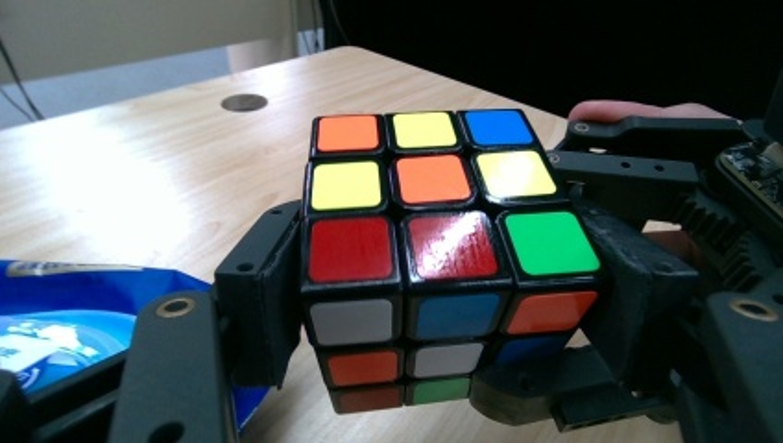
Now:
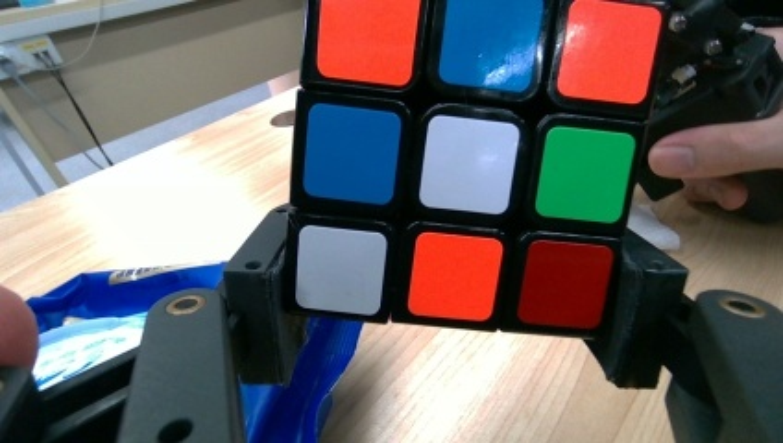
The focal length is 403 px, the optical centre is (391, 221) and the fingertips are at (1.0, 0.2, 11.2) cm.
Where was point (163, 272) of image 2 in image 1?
[75, 271]
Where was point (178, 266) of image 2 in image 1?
[93, 267]
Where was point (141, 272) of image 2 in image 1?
[48, 267]
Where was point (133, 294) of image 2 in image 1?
[37, 290]
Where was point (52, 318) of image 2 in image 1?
out of view
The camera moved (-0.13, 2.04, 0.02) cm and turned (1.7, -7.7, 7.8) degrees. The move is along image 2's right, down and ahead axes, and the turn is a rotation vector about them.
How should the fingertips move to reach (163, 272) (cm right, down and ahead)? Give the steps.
In image 1: (75, 271)
Lens distortion: small
With the camera's turn undone = (75, 271) rotated by (-1.7, 7.7, -7.8) degrees = (162, 314)
Disparity in y = 314 - 272 = 42 px
Pixels from centre = 314 - 221 = 93 px
Depth = (focal length × move down - pixels from centre × move ahead) / disparity = (403 × 2.04 - 93 × 0.02) / 42 = (822.12 - 1.86) / 42 = 820.26 / 42 = 19.5 cm
Right of the camera = (x - centre x) × depth / focal length = (163 - 391) × 19.5 / 403 = -11.0 cm
Down from the camera = (y - centre y) × depth / focal length = (272 - 221) × 19.5 / 403 = 2.5 cm
From the fingertips = (right, down, depth) - fingertips = (-11.0, 2.5, 19.5) - (1.0, 0.2, 11.2) = (-12.0, 2.3, 8.3) cm
Is that point where the fingertips would close? no
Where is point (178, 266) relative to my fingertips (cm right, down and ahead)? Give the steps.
In image 1: (93, 267)
Lens distortion: small
With the camera's turn undone = (93, 267) rotated by (-1.7, 7.7, -7.8) degrees = (177, 308)
Disparity in y = 308 - 266 = 42 px
Pixels from centre = 308 - 221 = 87 px
Depth = (focal length × move down - pixels from centre × move ahead) / disparity = (403 × 2.04 - 87 × 0.02) / 42 = (822.12 - 1.74) / 42 = 820.38 / 42 = 19.5 cm
Right of the camera = (x - centre x) × depth / focal length = (178 - 391) × 19.5 / 403 = -10.3 cm
Down from the camera = (y - centre y) × depth / focal length = (266 - 221) × 19.5 / 403 = 2.2 cm
From the fingertips = (right, down, depth) - fingertips = (-10.3, 2.2, 19.5) - (1.0, 0.2, 11.2) = (-11.3, 2.0, 8.3) cm
Is that point where the fingertips would close? no
